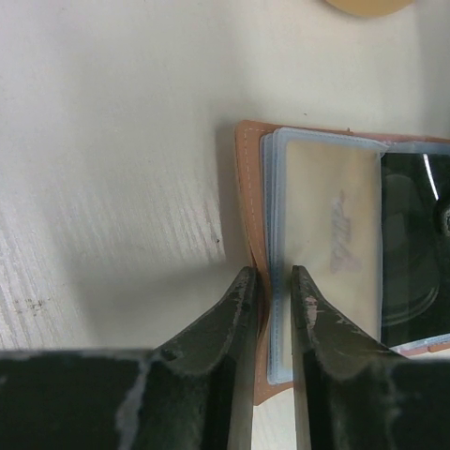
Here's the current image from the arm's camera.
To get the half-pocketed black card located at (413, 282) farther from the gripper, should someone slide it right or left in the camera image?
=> right
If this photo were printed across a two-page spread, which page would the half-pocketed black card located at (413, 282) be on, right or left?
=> right
